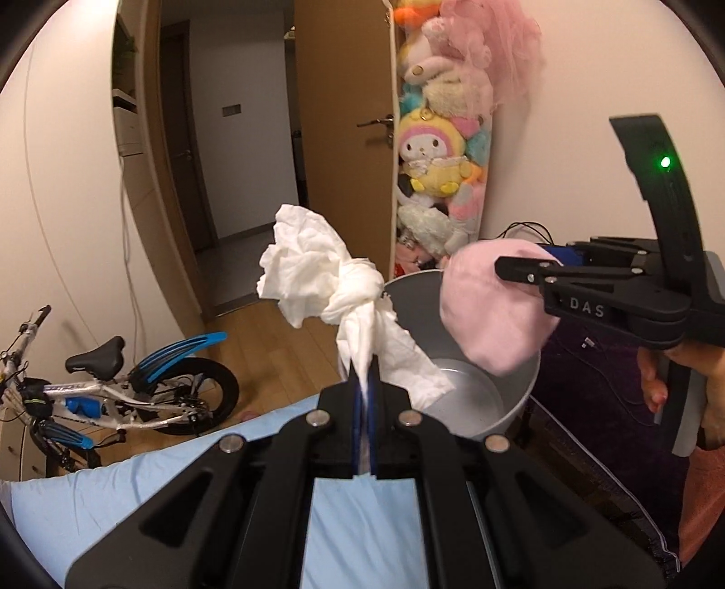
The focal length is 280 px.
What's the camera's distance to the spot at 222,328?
59in
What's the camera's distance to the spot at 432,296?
15in
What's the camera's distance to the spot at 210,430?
35in
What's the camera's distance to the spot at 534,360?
10in
